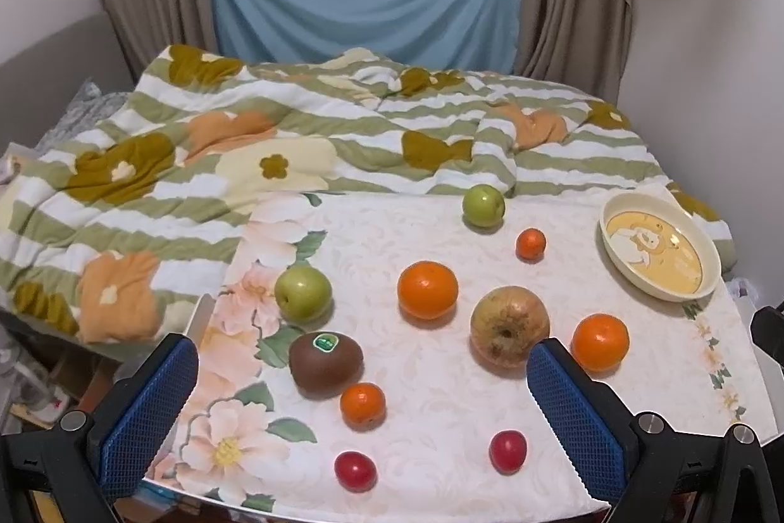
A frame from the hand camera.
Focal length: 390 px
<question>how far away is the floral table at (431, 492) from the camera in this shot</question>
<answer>0.25 metres or so.</answer>
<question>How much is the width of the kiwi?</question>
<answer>0.06 metres</answer>
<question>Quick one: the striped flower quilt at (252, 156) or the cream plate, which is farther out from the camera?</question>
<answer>Farther: the striped flower quilt</answer>
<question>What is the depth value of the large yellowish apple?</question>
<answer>0.30 metres or so.</answer>
